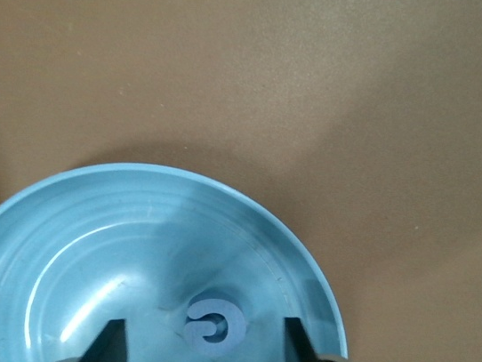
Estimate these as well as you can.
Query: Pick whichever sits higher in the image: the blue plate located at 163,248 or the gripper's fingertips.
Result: the blue plate located at 163,248
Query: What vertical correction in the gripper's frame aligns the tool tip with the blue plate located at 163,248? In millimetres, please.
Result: 36 mm up
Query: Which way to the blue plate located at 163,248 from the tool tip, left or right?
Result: left
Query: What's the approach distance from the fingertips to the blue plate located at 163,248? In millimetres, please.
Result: 18 mm
